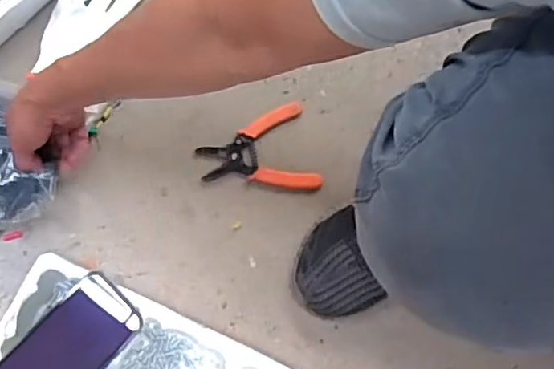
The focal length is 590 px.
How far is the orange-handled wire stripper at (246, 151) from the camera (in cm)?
74.6
